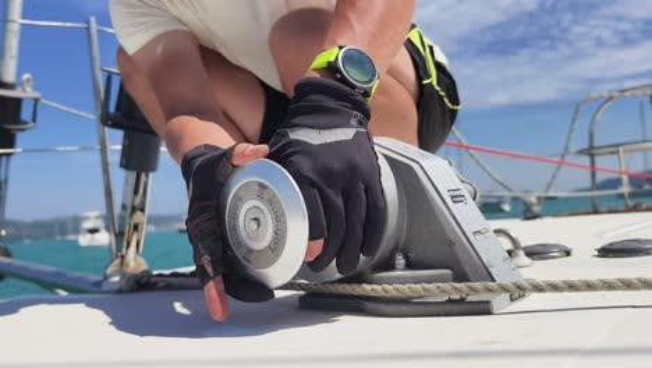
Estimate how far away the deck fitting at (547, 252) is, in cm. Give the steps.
Opposite edges: (524, 253), (570, 248)
Physical span ≈ 9.2 cm
Span in pixels = √((570 − 524)² + (253 − 248)²) = 46 px
Focal length ≈ 620 px
Depth = focal length × physical span / span in pixels = 620 × 9.2 / 46 = 124.0 cm
